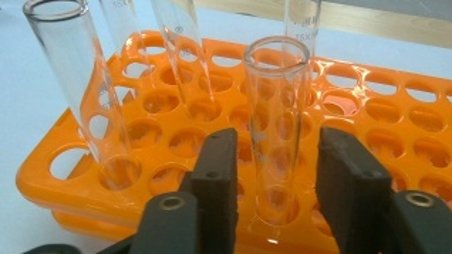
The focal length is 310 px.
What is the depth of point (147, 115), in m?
0.150
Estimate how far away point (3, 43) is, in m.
0.259
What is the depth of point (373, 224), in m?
0.079
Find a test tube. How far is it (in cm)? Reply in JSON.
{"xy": [57, 14], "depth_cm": 8.0}
